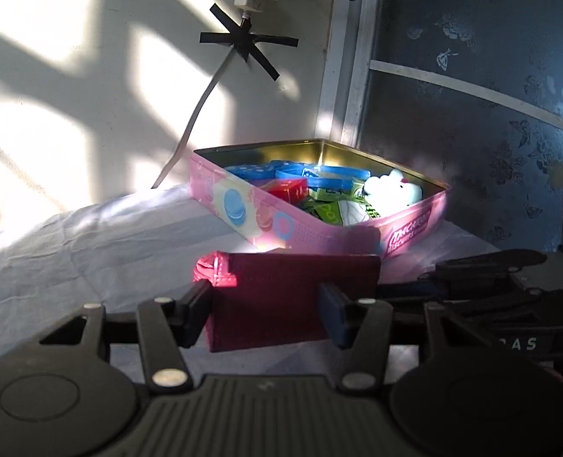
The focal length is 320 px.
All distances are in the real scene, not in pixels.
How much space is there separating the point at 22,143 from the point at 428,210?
21.68 inches

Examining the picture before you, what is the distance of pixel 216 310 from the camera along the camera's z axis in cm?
13.7

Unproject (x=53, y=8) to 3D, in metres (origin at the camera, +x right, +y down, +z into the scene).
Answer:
(-0.284, -0.274, 0.252)

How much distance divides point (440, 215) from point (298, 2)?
0.489 metres

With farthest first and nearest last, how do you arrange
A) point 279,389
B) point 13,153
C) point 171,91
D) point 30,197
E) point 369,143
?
1. point 369,143
2. point 171,91
3. point 30,197
4. point 13,153
5. point 279,389

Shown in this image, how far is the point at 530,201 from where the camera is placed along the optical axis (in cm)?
48.7

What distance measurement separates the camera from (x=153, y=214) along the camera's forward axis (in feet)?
1.357

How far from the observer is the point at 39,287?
242 mm

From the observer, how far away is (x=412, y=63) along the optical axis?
1.895ft

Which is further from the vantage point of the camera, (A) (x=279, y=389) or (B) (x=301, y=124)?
(B) (x=301, y=124)

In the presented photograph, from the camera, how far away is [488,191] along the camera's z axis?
1.793ft

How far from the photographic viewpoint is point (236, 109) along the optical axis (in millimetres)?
552

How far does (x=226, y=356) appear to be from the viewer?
8.84 inches

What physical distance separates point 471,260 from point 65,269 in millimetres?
370

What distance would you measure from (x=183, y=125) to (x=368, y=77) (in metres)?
0.437

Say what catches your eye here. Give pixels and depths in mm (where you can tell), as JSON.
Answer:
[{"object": "dark red wallet", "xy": [273, 301], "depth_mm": 143}, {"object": "taped cable", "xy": [197, 108]}, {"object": "pink biscuit tin", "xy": [316, 236], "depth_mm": 293}, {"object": "white plush toy", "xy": [393, 191], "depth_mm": 408}, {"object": "blue patterned panel", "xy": [487, 129], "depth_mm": 512}]

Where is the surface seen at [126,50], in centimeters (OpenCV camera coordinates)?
(-21.5, -24.8, 35.8)
